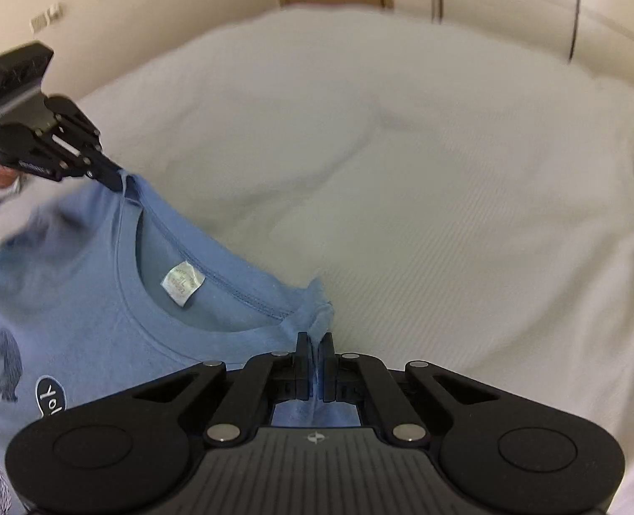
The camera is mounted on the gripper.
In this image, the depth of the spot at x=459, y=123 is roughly 10 inches.
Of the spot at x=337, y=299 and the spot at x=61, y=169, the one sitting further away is the spot at x=61, y=169.
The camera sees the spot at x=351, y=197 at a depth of 8 inches.
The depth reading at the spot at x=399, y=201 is 8 inches.
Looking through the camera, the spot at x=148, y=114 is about 14 inches away.
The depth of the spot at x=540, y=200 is 8 inches.
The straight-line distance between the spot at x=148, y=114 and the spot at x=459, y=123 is 15 inches.
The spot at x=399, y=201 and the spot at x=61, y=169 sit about 11 inches from each other.
